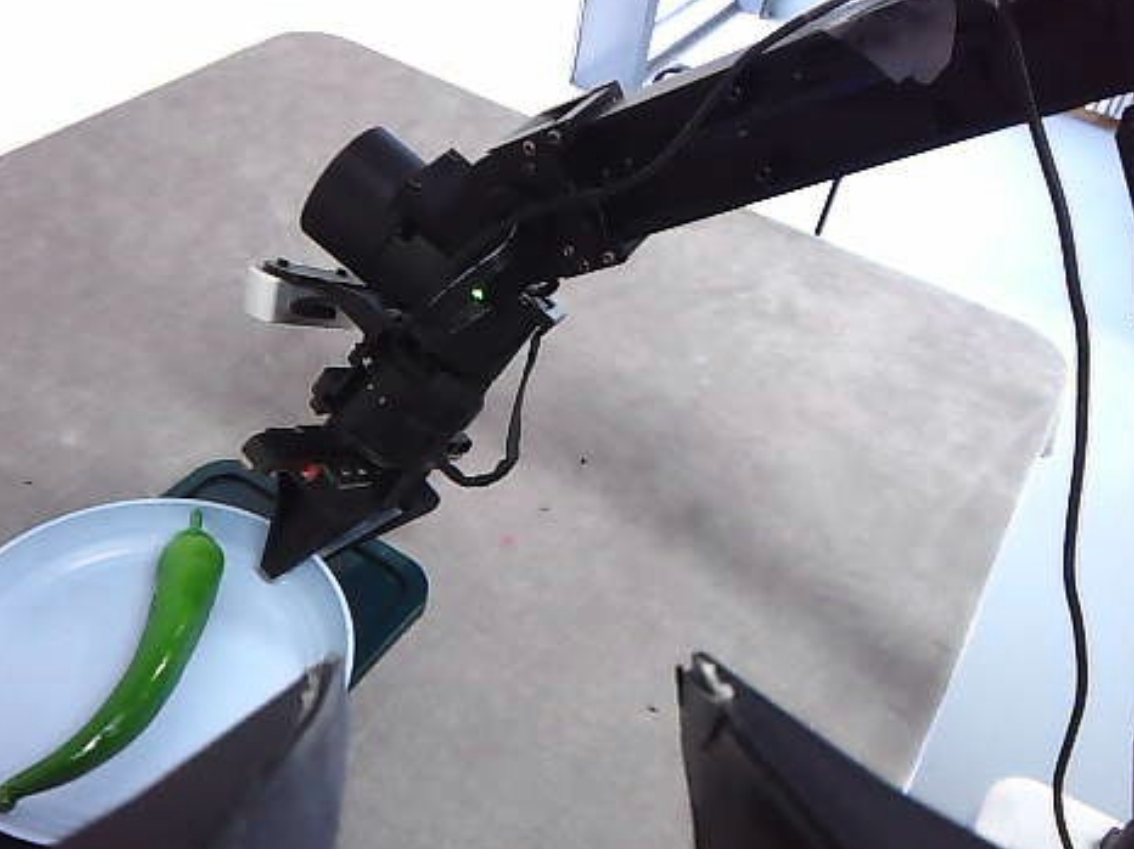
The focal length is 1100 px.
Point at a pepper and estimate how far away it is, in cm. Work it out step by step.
Position in the image: (193, 555)
Edges: (52, 786), (220, 547)
Size in pixels = √((220 − 52)² + (786 − 547)²) = 292 px
True size ≈ 14.3 cm
Distance = focal length × true size / size in pixels = 1100 × 14.3 / 292 = 53.9 cm
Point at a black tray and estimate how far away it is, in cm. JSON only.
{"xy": [383, 580], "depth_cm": 60.9}
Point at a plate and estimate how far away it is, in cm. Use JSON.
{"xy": [25, 645], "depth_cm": 54.8}
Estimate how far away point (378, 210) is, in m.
0.470
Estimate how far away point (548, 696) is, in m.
0.574
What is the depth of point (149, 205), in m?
0.838
